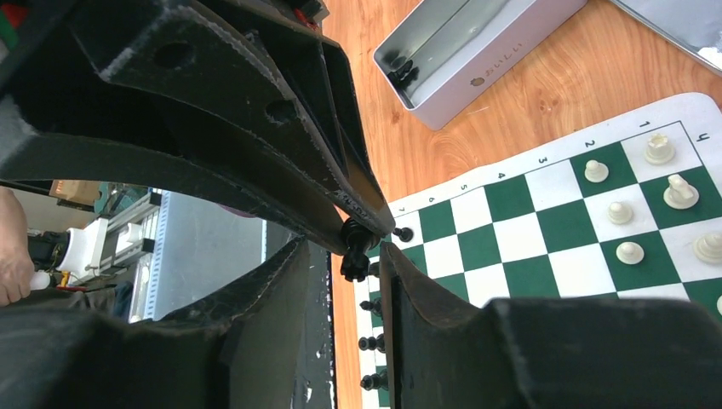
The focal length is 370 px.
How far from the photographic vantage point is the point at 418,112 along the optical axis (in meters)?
0.368

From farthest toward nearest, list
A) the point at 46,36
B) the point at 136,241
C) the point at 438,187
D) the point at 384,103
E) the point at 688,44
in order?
1. the point at 136,241
2. the point at 384,103
3. the point at 438,187
4. the point at 688,44
5. the point at 46,36

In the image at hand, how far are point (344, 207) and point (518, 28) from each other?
0.290 metres

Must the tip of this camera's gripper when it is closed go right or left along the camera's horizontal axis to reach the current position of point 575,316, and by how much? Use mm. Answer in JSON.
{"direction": "right", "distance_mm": 26}

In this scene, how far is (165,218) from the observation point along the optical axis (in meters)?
0.786

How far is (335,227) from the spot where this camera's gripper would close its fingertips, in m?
0.011

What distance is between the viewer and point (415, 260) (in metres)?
0.374

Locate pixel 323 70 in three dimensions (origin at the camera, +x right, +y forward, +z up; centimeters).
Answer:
(-1.2, 13.0, 4.7)

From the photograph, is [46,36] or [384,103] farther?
[384,103]

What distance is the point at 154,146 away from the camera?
0.095m

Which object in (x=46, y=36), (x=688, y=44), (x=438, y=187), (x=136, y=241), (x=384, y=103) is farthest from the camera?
(x=136, y=241)

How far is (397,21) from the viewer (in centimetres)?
49.1

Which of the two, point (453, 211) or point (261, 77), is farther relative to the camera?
point (453, 211)

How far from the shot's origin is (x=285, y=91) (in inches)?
3.66

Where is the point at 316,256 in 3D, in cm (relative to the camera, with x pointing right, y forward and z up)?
(-5.2, 46.9, -7.0)

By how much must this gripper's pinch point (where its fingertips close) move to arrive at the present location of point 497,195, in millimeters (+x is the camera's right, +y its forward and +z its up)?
(135, 186, 24)

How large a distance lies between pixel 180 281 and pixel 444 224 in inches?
20.75

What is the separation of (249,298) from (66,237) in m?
1.094

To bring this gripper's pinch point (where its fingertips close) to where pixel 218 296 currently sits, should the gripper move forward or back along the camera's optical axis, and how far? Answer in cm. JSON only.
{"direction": "back", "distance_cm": 6.2}

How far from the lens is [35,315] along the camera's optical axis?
0.111 ft

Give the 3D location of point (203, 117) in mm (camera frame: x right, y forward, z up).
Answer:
(-48, 113, 27)

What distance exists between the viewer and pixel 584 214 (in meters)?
0.286

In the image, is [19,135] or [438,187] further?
[438,187]

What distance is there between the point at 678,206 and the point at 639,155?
1.81 inches

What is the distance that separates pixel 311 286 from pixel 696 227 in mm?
371

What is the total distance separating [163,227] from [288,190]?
2.485 ft

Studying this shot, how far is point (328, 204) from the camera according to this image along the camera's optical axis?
0.159 m
